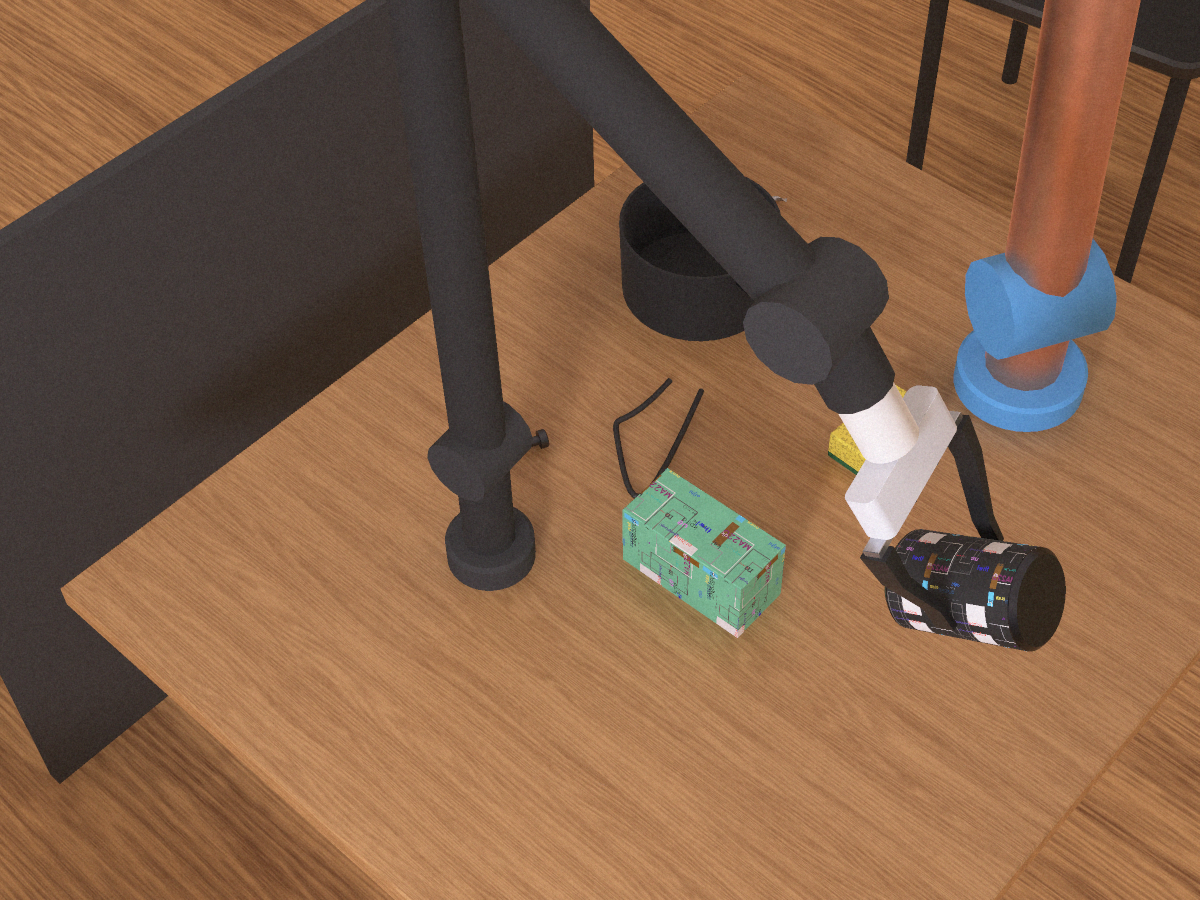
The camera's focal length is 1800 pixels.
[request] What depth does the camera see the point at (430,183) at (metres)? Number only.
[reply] 1.33
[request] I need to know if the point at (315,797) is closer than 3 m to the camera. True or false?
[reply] true
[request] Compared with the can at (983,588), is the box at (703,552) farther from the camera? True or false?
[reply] true
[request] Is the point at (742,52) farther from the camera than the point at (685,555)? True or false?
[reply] true
